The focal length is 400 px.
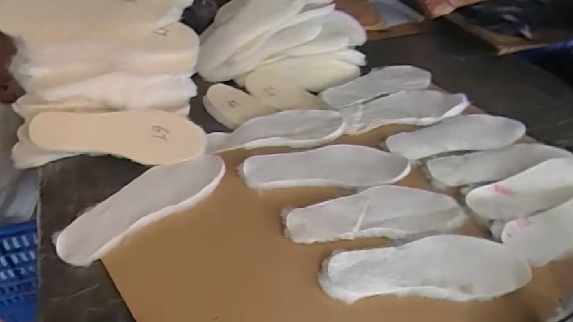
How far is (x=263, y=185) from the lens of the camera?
0.67m

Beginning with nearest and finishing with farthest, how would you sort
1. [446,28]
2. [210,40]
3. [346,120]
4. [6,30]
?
[6,30] < [346,120] < [210,40] < [446,28]

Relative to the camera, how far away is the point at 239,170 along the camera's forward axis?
26.89 inches

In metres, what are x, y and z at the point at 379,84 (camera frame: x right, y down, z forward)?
(0.196, -0.162, 0.904)

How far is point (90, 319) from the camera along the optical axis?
0.48m

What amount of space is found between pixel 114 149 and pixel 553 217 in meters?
0.71

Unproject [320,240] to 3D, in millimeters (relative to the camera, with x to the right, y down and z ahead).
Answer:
(49, 118, 601)

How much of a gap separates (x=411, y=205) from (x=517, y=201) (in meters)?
0.17

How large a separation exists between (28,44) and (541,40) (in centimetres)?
120.4

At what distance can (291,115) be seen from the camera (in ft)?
2.64

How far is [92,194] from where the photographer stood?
63.0cm

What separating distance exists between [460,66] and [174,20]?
29.13 inches

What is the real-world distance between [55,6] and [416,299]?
0.71m

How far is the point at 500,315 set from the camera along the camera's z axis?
1.814 ft

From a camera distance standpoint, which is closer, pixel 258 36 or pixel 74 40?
pixel 74 40

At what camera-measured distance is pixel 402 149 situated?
0.76 meters

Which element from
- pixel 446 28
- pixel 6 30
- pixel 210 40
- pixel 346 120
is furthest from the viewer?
pixel 446 28

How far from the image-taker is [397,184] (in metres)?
0.70

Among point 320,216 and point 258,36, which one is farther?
point 258,36

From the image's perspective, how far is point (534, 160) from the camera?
2.462 feet

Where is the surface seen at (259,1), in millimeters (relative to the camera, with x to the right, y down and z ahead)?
(-60, -337, 875)

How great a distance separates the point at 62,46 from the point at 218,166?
318 mm
